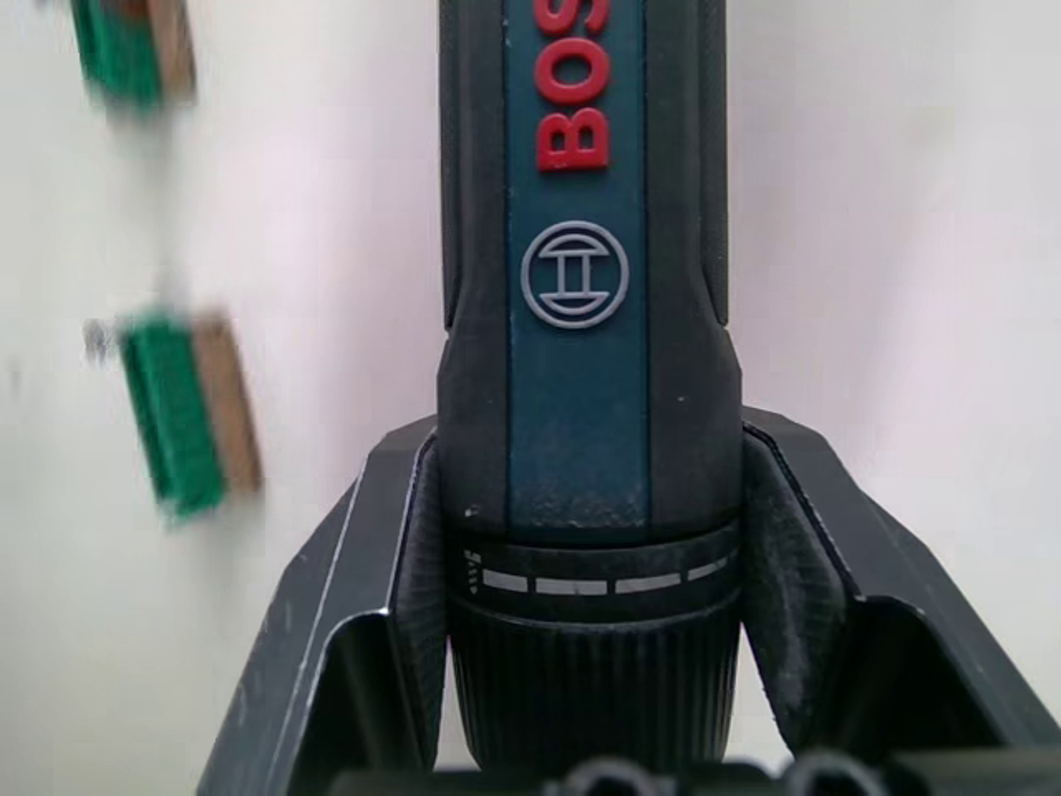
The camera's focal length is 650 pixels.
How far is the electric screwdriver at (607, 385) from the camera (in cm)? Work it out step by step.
True size ≈ 3.5 cm
Edge pixels: (438, 385), (740, 385)
Size in the image = 740 - 438 = 302 px
Distance = focal length * true size / size in the image = 650 * 3.5 / 302 = 7.5 cm
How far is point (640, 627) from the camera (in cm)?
7.0
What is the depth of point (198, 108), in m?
0.147
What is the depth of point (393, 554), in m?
0.065
